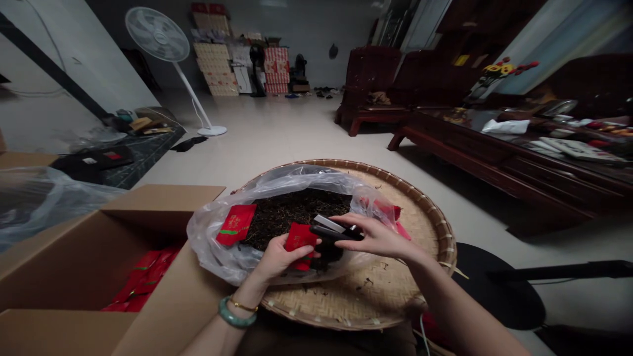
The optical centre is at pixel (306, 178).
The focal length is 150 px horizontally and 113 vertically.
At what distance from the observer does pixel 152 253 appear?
71.0 centimetres

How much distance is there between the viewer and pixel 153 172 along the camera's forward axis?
4.501 feet

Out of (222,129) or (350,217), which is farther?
(222,129)

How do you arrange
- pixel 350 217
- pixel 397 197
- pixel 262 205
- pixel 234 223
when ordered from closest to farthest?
pixel 350 217, pixel 234 223, pixel 262 205, pixel 397 197

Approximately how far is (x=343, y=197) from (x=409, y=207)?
0.964 feet

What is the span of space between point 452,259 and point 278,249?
16.30 inches

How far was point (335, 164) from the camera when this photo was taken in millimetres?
739

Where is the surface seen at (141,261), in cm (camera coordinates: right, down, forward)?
(-71.9, 48.3, 67.2)

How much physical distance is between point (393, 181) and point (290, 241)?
54.2 centimetres

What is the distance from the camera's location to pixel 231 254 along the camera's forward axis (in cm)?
35.0

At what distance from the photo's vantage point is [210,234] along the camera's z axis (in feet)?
1.212

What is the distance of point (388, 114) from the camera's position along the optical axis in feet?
6.153

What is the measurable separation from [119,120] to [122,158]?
2.510ft

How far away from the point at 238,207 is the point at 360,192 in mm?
362

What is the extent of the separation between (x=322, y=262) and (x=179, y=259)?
1.180ft

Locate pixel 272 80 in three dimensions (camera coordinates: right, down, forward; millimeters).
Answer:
(-808, -3129, 3755)

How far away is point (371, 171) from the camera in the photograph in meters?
0.703

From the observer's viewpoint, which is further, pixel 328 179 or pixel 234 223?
pixel 328 179

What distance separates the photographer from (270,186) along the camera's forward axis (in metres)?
0.406

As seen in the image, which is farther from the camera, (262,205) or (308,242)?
(262,205)

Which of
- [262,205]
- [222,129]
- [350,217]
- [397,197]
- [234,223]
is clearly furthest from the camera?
[222,129]

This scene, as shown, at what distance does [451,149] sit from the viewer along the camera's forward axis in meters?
1.205

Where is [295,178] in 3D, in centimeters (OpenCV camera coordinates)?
(-2.9, 0.4, 42.8)
